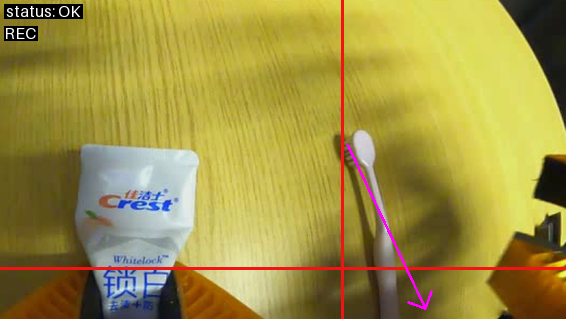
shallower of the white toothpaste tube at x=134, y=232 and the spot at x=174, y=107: the white toothpaste tube at x=134, y=232
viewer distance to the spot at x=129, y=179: 123 mm
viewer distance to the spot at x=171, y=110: 171 mm
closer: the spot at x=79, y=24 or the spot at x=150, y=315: the spot at x=150, y=315
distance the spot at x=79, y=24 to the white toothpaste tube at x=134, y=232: 143 mm
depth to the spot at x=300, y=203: 189 mm
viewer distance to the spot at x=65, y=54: 153 mm
